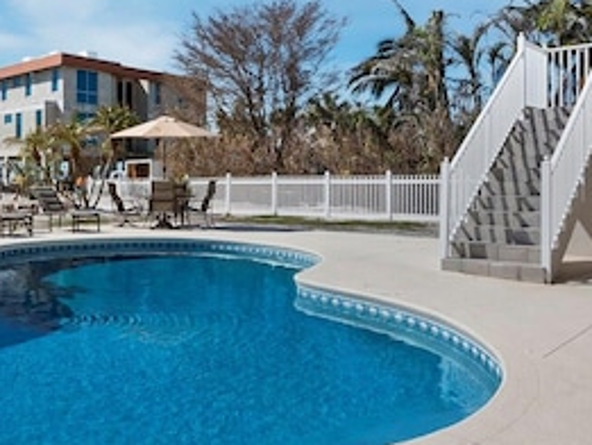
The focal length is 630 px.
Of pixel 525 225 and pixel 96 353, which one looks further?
pixel 525 225

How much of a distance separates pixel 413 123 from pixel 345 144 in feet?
6.31

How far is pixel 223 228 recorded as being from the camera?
14.2 meters

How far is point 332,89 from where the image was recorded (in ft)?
72.4

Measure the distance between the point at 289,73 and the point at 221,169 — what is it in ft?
14.2

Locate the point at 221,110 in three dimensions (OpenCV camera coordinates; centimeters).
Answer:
(-275, -404, 2221)

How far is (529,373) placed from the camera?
4.65 meters

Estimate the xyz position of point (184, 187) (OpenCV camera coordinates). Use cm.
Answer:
(-259, -83, 1423)

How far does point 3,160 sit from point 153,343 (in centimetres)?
3094

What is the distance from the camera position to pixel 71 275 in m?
9.62

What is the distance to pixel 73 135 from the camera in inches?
900

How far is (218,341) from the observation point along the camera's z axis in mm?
6518

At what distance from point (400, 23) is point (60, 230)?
12.6 metres

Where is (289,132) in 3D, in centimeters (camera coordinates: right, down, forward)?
(-37, -303, 2119)

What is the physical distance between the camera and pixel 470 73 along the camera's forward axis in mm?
19268

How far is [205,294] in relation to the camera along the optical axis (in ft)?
29.0

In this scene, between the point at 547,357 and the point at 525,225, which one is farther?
the point at 525,225

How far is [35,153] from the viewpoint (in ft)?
82.5

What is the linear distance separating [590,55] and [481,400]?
354 inches

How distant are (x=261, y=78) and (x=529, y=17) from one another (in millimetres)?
8017
